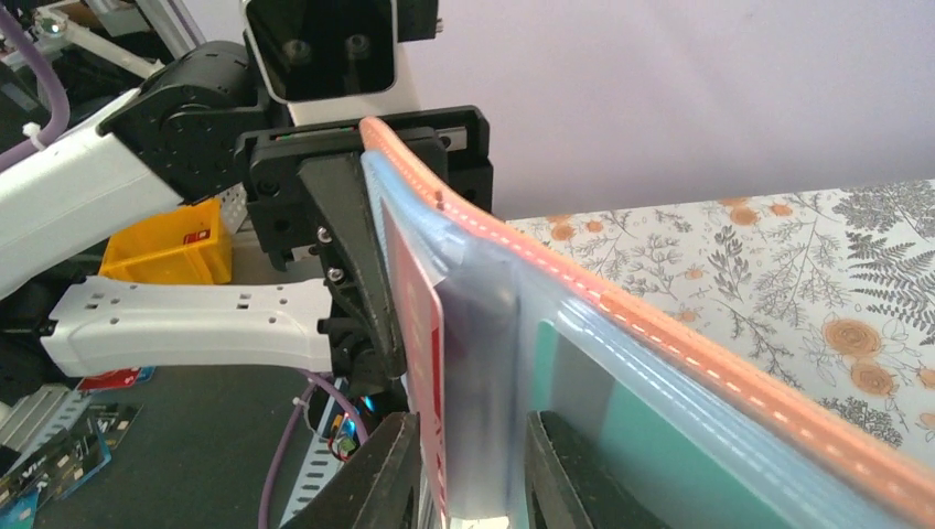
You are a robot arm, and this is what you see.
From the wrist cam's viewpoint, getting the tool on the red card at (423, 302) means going up.
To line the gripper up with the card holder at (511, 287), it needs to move 0.006 m right.
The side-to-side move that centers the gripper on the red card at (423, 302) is 0.012 m left.
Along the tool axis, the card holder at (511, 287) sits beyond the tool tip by 0.009 m.
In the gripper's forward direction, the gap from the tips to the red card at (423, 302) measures 0.013 m.
